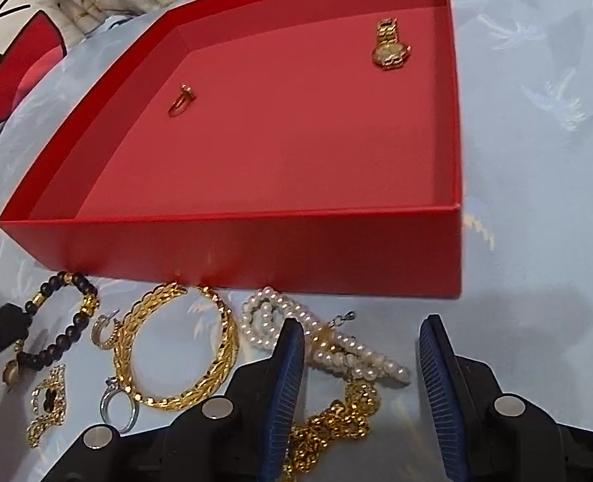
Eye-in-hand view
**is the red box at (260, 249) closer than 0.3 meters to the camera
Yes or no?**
Yes.

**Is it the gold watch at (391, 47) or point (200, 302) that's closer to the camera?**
Point (200, 302).

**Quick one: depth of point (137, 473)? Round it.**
0.07 meters.

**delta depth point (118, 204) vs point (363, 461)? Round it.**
0.12 meters.

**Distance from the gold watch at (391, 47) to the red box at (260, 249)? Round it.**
0.17 meters.

